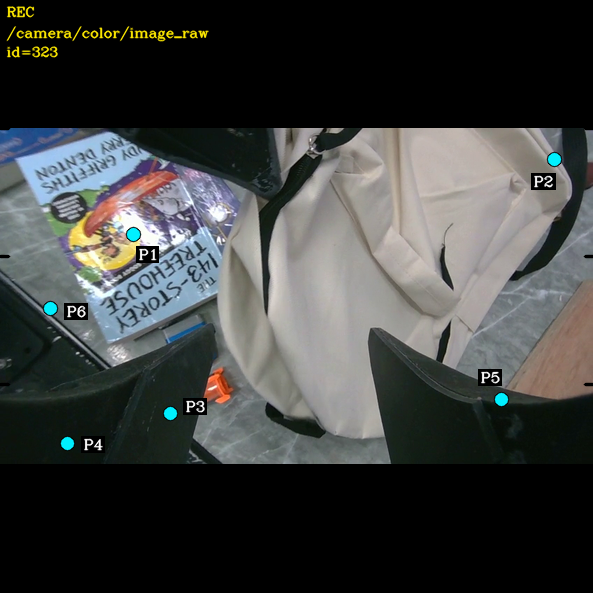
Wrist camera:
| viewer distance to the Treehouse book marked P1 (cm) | 29.8 |
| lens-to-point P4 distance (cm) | 5.8 |
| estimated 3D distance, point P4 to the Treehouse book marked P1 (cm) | 28.3 |
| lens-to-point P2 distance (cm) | 35.9 |
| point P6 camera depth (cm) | 31.3 |
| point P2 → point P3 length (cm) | 47.6 |
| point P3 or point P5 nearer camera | point P5 |
